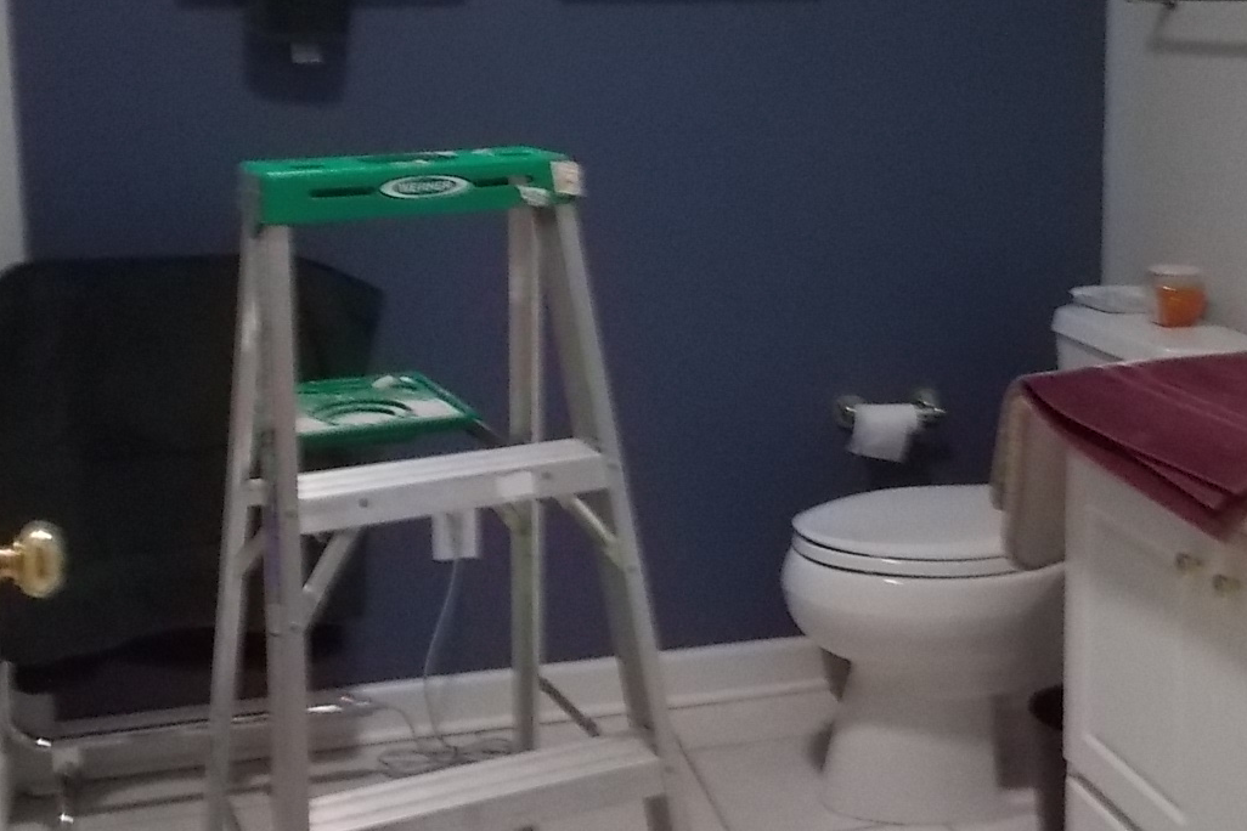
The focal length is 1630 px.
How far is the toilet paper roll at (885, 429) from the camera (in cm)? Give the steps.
Endpoints: (851, 427), (922, 427)
Physical span ~ 13.2 cm
Span in pixels = 922 - 851 = 71 px
Depth = focal length * physical span / span in pixels = 1630 * 13.2 / 71 = 303.0 cm
